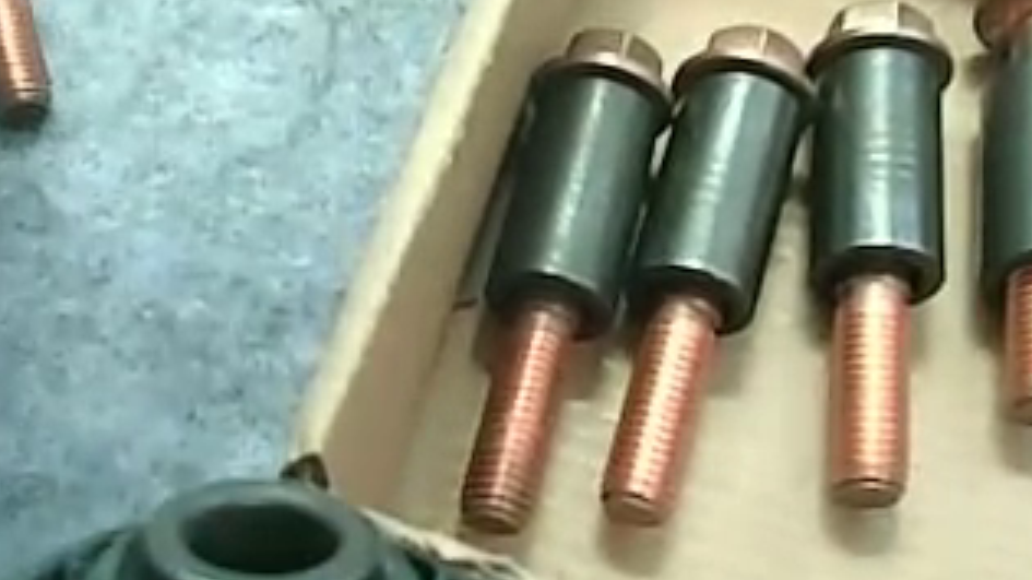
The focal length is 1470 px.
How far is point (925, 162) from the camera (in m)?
0.204
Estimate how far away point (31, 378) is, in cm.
20.5
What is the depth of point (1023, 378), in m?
0.195
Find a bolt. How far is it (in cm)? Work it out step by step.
Location: (597, 113)
Endpoints: (493, 265), (616, 299)
Apparent size = sqrt((616 - 493)^2 + (299 - 265)^2) = 128 px
Real size: about 1.7 cm
Distance from the camera = focal length * real size / apparent size = 1470 * 1.7 / 128 = 19.5 cm
